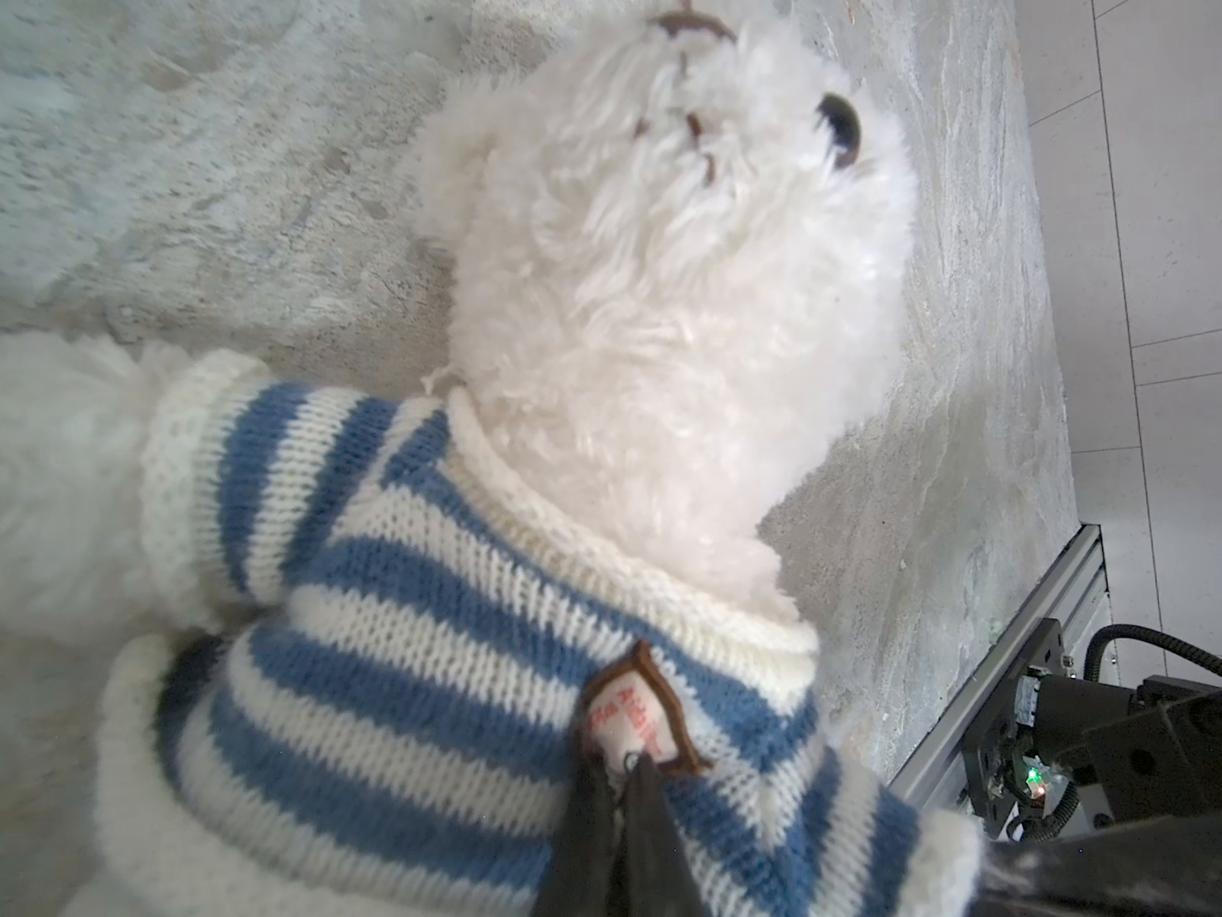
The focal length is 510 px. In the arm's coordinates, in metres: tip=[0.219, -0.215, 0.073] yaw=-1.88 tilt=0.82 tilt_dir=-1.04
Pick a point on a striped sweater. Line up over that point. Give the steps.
Striped sweater: at (424, 620)
Going straight down, the gripper lands at: (471, 697)
Error right in the image ≈ -0.035 m
Error up in the image ≈ 0.030 m
Image right, in the arm's axes = (cos(yaw), sin(yaw)) = (cos(-1.88), sin(-1.88)) = (-0.304, -0.953)
Image up, in the arm's axes = (-sin(yaw), cos(yaw)) = (0.953, -0.304)
Move = error right × image right + error up × image up = -0.035 × (-0.304, -0.953) + 0.030 × (0.953, -0.304) = (0.039, 0.024) m
New position = tip + move = (0.219, -0.215) + (0.039, 0.024) = (0.258, -0.191) m
Distance to move = √(0.039² + 0.024²) = 0.046 m
Lined up before moving (within 0.02 m)? 0.046 ≥ 0.02, so no
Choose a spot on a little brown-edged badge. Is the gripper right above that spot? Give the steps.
Little brown-edged badge: at (634, 719)
Going straight down, the gripper lands at: (471, 697)
Error right in the image ≈ -0.005 m (measured parallel to the ground, though from here the point appears right of the landing spot)
Error up in the image ≈ 0.015 m (measured parallel to the ground, though from here the point appears below the landing spot)
Image right, in the arm's axes = (cos(yaw), sin(yaw)) = (cos(-1.88), sin(-1.88)) = (-0.304, -0.953)
Image up, in the arm's axes = (-sin(yaw), cos(yaw)) = (0.953, -0.304)
Move = error right × image right + error up × image up = -0.005 × (-0.304, -0.953) + 0.015 × (0.953, -0.304) = (0.016, 0.000) m
New position = tip + move = (0.219, -0.215) + (0.016, 0.000) = (0.235, -0.215) m
Distance to move = √(0.016² + 0.000²) = 0.016 m
Lined up (within 0.02 m)? 0.016 < 0.02, so yes
